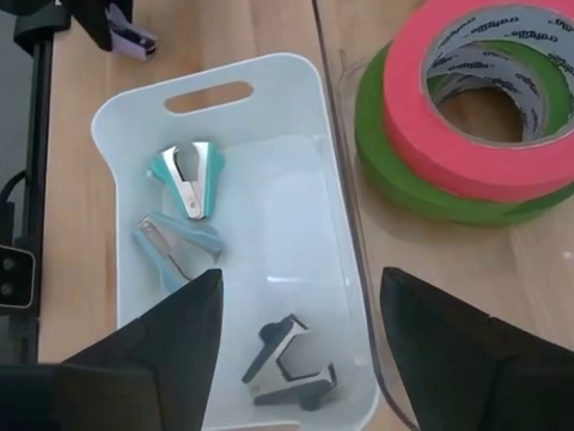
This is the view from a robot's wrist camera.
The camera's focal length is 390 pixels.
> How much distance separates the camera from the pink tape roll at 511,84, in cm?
Close to 23.5cm.
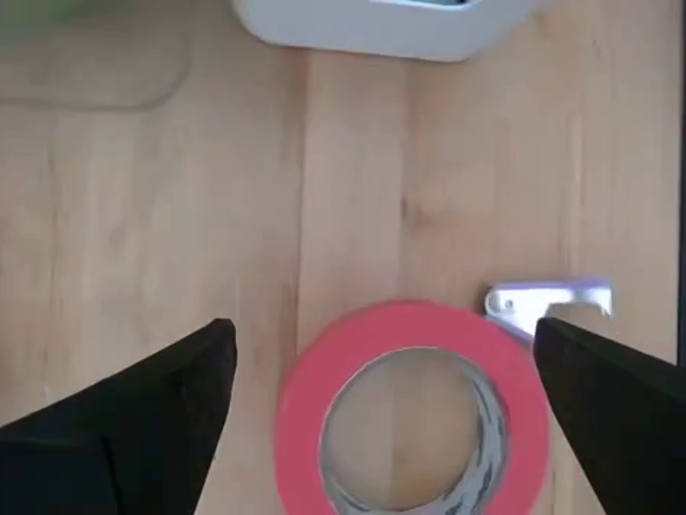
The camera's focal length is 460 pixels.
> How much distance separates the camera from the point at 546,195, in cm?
Close to 21.8cm.
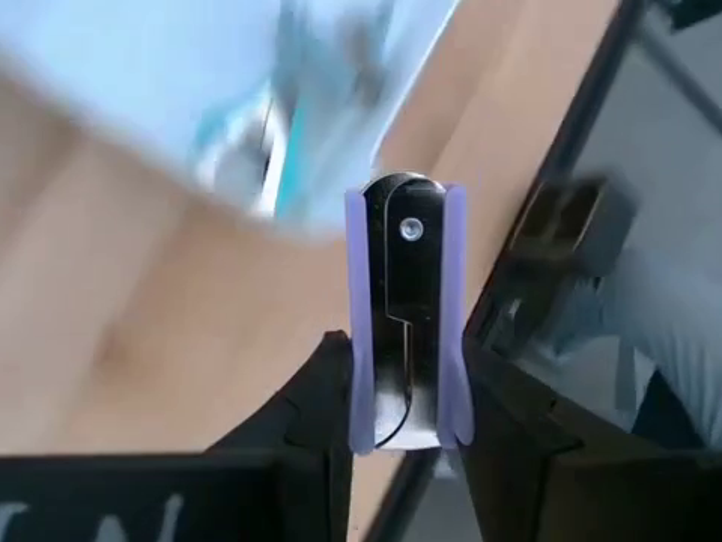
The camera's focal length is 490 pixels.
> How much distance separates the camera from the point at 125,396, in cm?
Close to 18.7cm.
